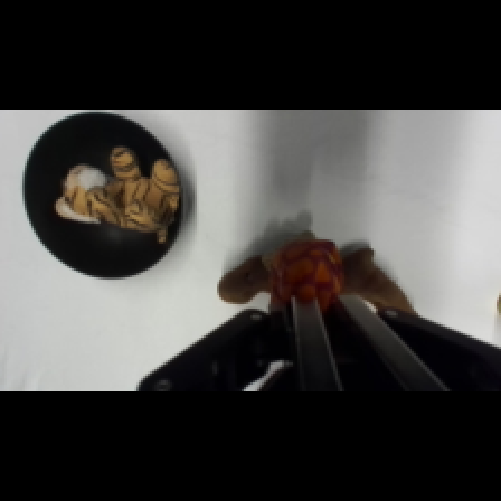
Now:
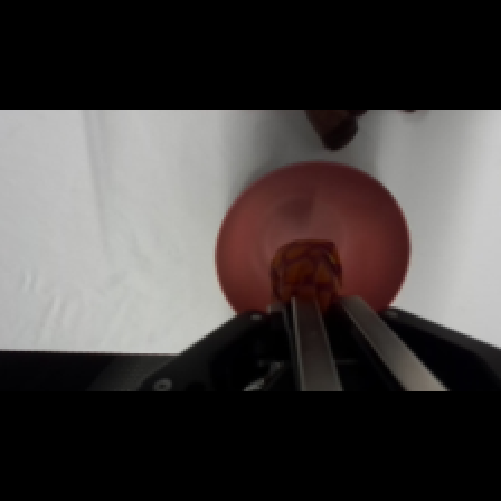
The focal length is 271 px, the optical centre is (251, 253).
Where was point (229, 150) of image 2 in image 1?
hidden
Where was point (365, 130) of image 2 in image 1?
hidden
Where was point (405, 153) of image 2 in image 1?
hidden
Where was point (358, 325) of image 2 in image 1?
on the gripper
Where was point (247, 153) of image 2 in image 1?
hidden
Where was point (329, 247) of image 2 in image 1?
on the gripper
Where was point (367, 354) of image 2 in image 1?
on the gripper
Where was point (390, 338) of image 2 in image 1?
on the gripper
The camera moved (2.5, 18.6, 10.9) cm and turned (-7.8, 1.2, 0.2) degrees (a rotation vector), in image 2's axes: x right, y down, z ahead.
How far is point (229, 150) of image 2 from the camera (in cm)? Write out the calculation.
In image 1: hidden, so can't triangulate
Depth by eye ≈ 27.4 cm
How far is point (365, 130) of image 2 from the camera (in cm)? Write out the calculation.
In image 1: hidden, so can't triangulate
Depth by eye ≈ 26.2 cm
